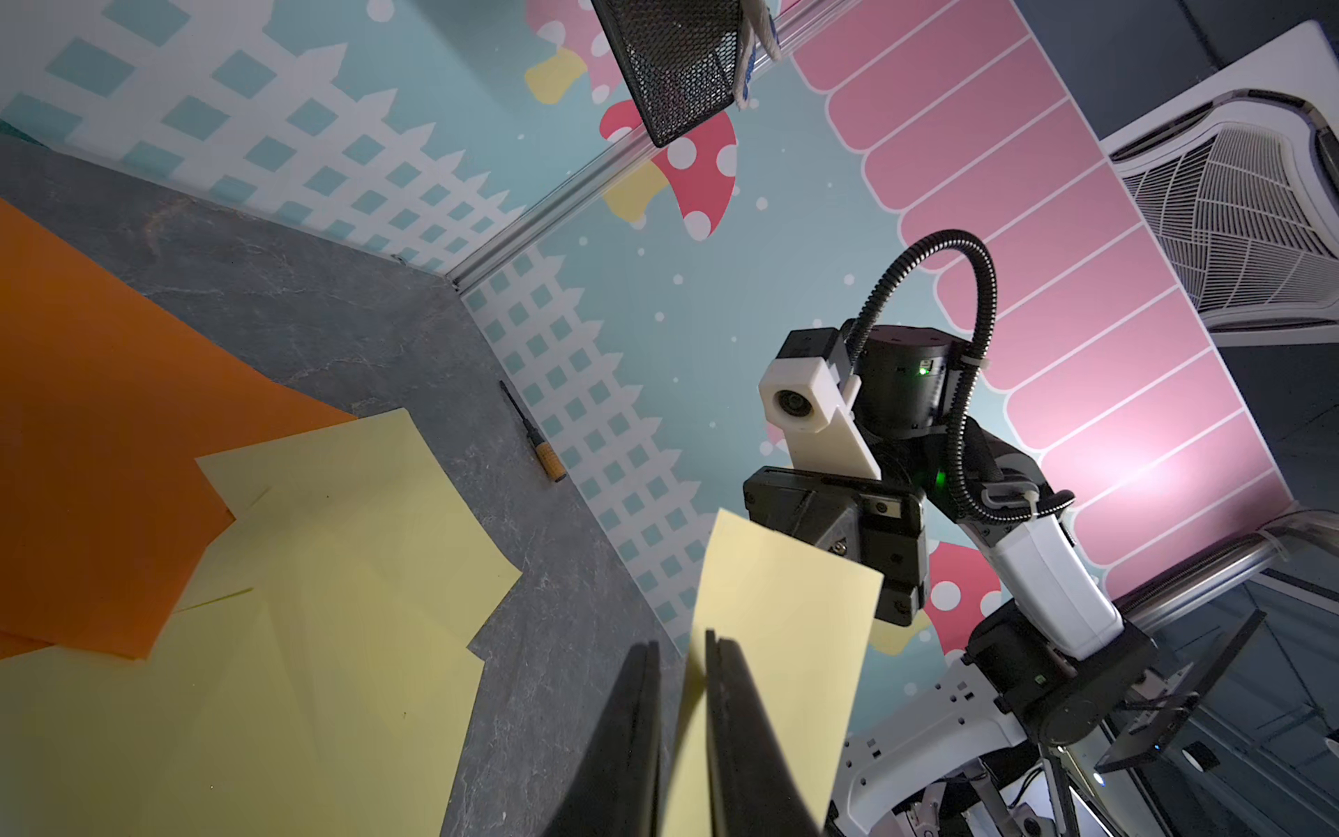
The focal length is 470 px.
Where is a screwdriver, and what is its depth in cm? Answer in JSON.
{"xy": [541, 446], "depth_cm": 66.1}
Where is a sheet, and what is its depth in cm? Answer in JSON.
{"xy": [127, 396], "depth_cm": 25.1}
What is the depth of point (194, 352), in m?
0.30
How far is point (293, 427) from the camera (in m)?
0.33
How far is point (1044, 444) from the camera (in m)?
0.73
